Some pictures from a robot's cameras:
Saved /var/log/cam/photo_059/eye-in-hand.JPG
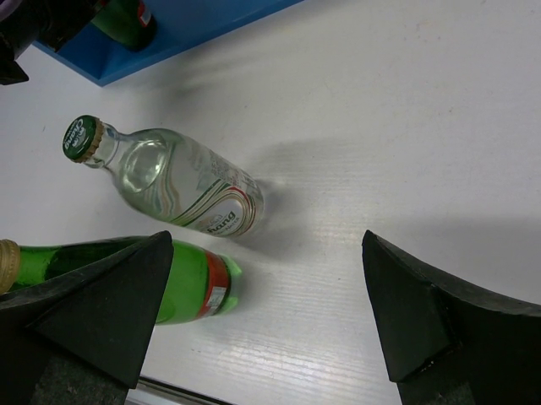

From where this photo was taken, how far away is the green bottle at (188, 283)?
25.4 centimetres

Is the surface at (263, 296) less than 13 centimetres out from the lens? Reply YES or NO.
NO

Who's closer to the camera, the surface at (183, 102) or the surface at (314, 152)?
the surface at (314, 152)

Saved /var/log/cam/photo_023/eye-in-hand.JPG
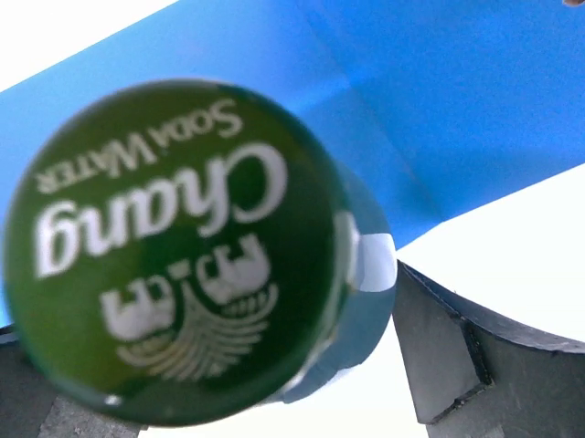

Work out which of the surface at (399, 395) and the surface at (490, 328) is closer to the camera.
the surface at (490, 328)

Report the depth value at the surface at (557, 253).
18.9 centimetres

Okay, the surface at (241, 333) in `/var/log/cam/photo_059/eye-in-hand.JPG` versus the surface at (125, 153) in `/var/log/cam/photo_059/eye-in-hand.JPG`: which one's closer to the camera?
the surface at (125, 153) in `/var/log/cam/photo_059/eye-in-hand.JPG`

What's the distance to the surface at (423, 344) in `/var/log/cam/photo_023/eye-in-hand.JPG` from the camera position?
10.7 centimetres

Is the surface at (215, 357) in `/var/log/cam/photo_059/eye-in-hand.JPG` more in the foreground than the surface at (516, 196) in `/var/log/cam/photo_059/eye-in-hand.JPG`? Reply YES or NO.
NO

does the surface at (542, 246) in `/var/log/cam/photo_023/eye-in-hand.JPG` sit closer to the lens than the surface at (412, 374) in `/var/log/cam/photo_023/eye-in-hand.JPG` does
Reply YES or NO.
NO

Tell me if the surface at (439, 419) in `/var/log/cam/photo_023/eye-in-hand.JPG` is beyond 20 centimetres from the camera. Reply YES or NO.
NO

